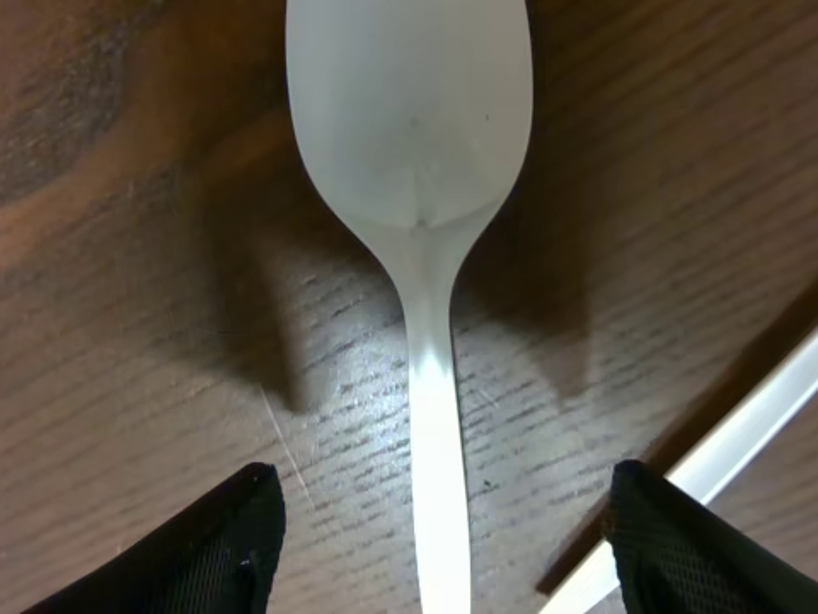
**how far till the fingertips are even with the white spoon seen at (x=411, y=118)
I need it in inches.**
0.9 inches

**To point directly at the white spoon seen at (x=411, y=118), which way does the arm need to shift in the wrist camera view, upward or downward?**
up

